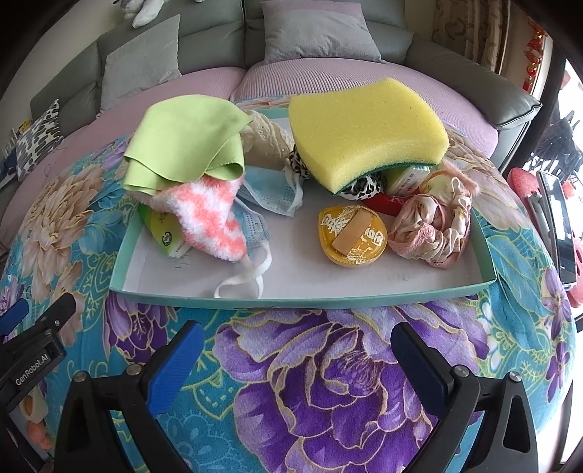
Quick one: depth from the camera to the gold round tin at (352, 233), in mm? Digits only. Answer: 150
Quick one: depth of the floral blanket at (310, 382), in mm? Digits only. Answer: 122
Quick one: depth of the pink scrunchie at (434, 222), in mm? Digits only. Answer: 150
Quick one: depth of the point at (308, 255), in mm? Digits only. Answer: 164
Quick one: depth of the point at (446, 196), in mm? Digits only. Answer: 144
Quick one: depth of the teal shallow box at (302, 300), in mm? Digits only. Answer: 122
